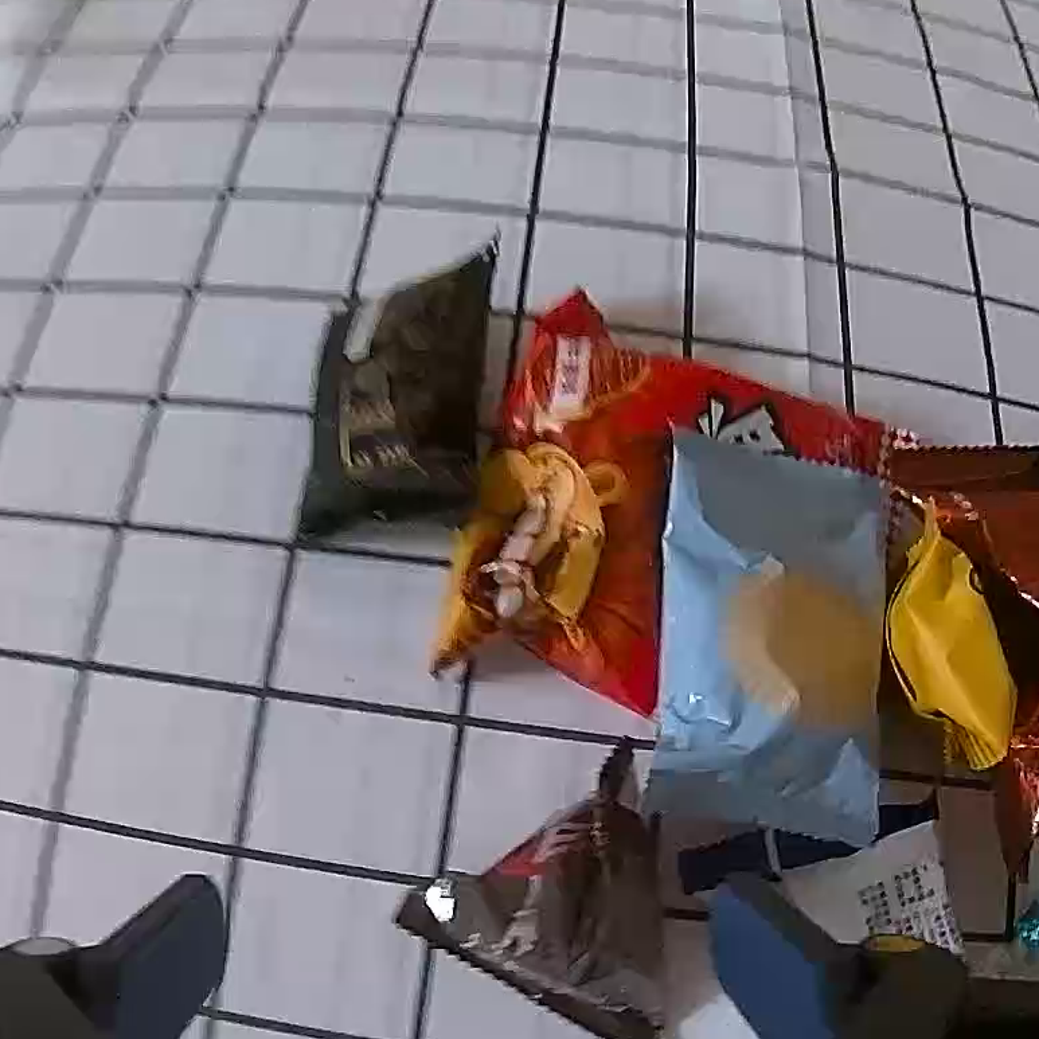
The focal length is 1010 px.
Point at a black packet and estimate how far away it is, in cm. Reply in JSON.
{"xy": [401, 402], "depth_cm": 22.0}
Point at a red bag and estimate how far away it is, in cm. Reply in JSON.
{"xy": [616, 457], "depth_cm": 21.2}
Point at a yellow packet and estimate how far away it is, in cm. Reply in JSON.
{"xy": [950, 643], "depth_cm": 19.1}
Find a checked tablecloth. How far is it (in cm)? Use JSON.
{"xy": [77, 428], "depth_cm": 25.9}
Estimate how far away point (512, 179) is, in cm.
28.3
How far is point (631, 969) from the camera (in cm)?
20.4
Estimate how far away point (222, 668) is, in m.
0.24
